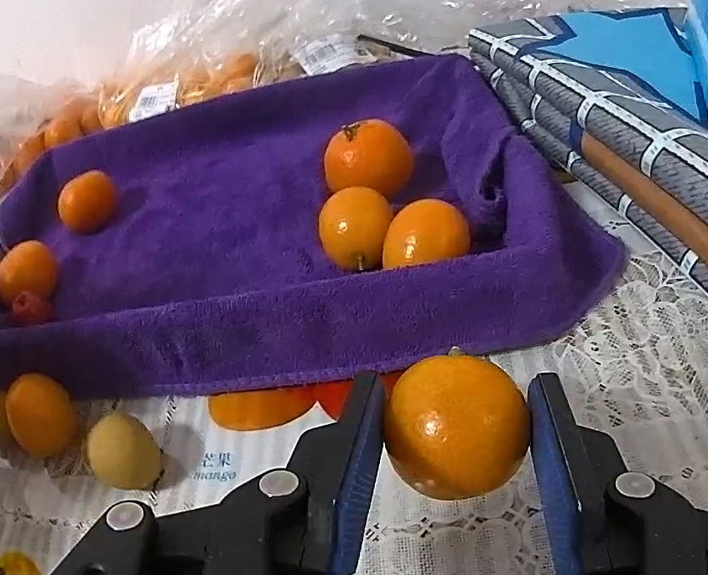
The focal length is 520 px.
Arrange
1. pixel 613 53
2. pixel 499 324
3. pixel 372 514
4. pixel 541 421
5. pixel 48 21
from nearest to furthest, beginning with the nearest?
pixel 541 421 → pixel 372 514 → pixel 499 324 → pixel 613 53 → pixel 48 21

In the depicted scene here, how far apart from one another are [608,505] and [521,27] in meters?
0.29

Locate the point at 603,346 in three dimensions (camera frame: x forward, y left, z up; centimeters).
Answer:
(16.4, -8.6, -2.2)

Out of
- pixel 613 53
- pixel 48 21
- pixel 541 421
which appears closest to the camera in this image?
pixel 541 421

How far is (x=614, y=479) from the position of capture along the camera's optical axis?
0.243 ft

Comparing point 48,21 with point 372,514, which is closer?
point 372,514

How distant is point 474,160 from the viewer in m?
0.21

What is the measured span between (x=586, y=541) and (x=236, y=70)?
0.41 metres

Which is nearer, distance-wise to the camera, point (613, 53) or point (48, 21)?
point (613, 53)

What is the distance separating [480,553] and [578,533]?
6.8 cm

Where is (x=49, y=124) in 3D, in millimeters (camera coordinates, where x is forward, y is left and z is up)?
(424, 306, 148)

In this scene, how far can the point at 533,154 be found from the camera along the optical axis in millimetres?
197

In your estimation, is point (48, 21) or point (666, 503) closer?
point (666, 503)

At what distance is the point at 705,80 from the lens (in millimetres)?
216

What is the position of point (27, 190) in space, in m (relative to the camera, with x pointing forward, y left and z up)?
(0.318, 0.242, 0.064)

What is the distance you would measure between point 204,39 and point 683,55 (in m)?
0.39

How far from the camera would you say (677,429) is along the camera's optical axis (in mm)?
134

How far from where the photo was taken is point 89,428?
19.2cm

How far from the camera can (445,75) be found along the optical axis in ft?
0.95

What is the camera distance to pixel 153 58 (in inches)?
16.85

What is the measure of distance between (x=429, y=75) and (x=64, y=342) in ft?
0.81

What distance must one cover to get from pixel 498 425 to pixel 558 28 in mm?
273

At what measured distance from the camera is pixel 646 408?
14.2 cm
